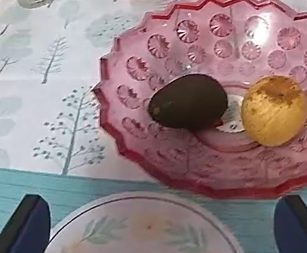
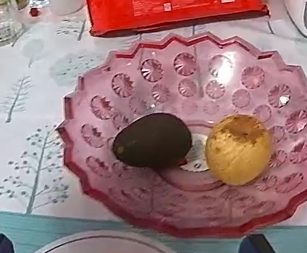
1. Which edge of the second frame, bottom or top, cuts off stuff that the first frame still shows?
Bottom.
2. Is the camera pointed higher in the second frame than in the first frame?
Yes.
